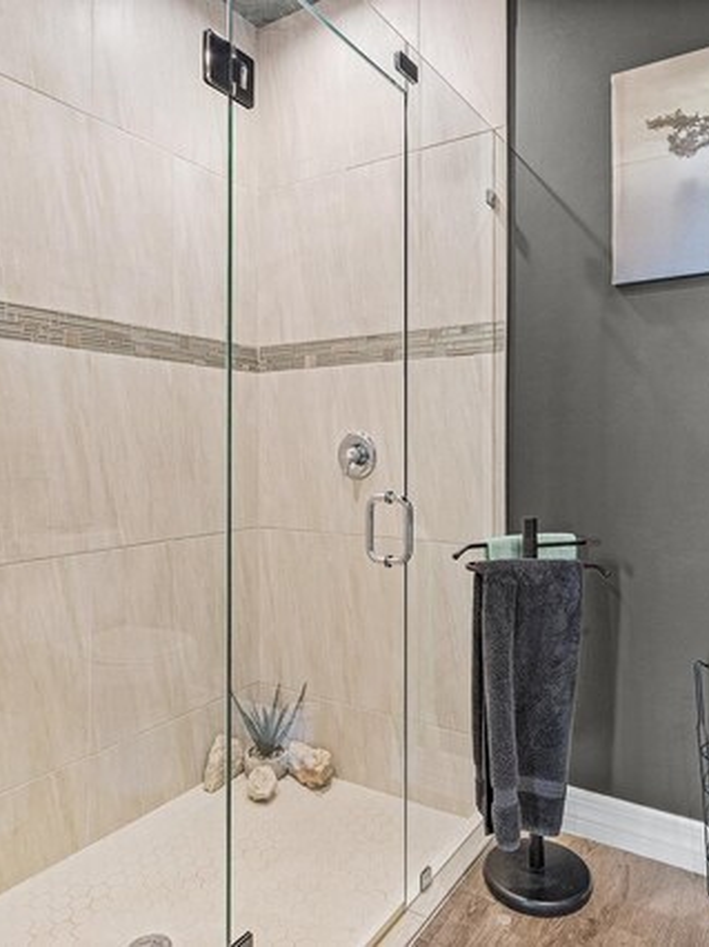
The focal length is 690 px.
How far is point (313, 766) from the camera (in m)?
1.550
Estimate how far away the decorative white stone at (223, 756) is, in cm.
150.7
